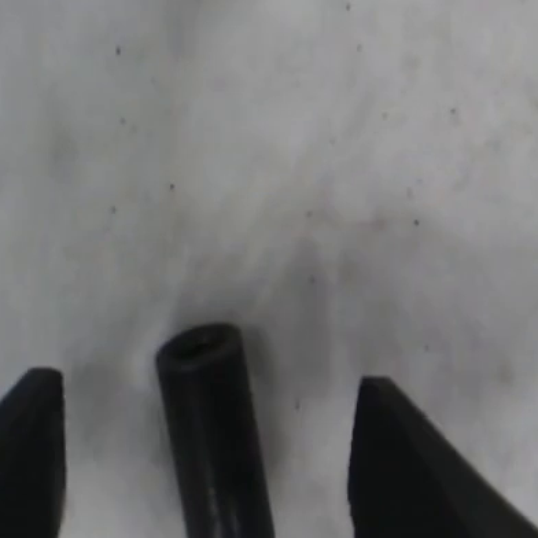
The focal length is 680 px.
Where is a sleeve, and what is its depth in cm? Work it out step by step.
Location: (214, 452)
Endpoints: (173, 459), (260, 445)
Size in pixels = sqrt((260 - 173)^2 + (459 - 445)^2) = 88 px
Physical size: about 1.9 cm
Depth = focal length * physical size / size in pixels = 680 * 1.9 / 88 = 14.7 cm
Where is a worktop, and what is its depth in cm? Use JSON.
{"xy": [176, 88], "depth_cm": 15.6}
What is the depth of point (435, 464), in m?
0.099
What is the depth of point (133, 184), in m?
0.158
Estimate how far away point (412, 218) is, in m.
0.164
